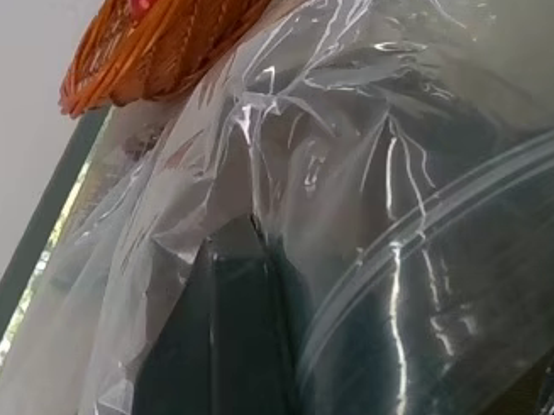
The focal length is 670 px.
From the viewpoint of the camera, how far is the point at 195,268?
0.077 m

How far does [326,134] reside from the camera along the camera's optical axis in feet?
0.331

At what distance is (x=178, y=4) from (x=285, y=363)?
1.179ft

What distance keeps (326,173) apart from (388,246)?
18 mm

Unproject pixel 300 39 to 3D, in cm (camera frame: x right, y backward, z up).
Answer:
(0.4, -12.9, 3.2)

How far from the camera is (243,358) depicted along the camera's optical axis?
65 millimetres

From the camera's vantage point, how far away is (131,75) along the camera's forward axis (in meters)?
0.435

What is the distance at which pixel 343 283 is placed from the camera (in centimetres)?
7.4

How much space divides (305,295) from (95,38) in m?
0.544

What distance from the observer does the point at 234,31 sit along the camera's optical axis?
1.411 ft

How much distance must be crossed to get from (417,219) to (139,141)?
43.2 centimetres

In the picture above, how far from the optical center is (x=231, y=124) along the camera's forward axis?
0.119m

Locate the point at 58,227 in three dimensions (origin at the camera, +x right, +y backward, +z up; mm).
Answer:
(-242, -719, -22)

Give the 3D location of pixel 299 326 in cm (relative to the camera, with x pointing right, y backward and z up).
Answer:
(0.2, -7.2, -1.3)

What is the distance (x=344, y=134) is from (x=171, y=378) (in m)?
0.048

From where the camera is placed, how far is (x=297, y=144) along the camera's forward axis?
0.338 ft

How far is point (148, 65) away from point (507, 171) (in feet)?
1.225

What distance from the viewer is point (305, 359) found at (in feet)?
0.228
